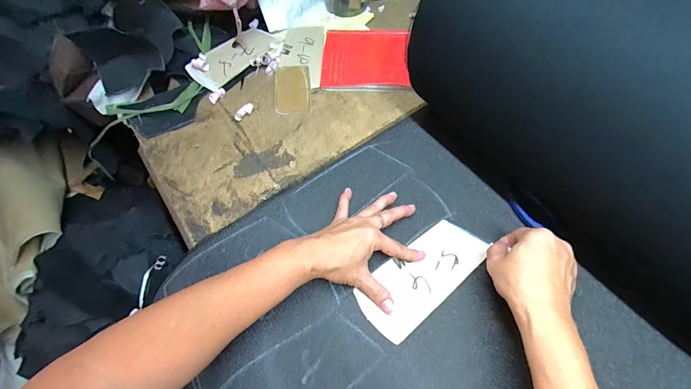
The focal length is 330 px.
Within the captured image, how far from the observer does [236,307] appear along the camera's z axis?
0.974 feet

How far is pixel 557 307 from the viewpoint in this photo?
283mm

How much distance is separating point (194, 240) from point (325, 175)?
0.608 feet

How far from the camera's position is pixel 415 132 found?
48.7 centimetres

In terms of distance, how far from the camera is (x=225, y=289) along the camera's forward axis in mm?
299

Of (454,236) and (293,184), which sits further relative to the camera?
(293,184)

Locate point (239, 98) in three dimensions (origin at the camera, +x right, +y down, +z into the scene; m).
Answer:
(-0.172, -0.155, 0.539)

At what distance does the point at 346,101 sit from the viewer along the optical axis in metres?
0.534

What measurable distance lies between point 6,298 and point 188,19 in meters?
0.671

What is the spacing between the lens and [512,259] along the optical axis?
1.031 ft

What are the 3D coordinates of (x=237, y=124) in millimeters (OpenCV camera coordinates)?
(-165, -106, 511)

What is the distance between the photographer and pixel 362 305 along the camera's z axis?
369 millimetres

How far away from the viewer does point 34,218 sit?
69.1 cm

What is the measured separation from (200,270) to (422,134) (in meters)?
0.345

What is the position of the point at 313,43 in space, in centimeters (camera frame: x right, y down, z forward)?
(-5.7, -26.9, 59.7)

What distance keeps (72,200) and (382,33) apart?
0.749 metres

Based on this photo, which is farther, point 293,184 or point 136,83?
point 136,83

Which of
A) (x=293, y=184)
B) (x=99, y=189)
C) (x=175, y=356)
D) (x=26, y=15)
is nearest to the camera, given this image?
(x=175, y=356)

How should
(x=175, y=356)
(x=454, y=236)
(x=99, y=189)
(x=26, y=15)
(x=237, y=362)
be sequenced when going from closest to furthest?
(x=175, y=356) < (x=237, y=362) < (x=454, y=236) < (x=26, y=15) < (x=99, y=189)

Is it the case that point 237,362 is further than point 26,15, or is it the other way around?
point 26,15

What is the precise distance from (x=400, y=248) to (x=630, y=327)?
0.244 meters

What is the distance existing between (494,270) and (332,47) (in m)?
0.446

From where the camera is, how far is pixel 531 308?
0.284 m
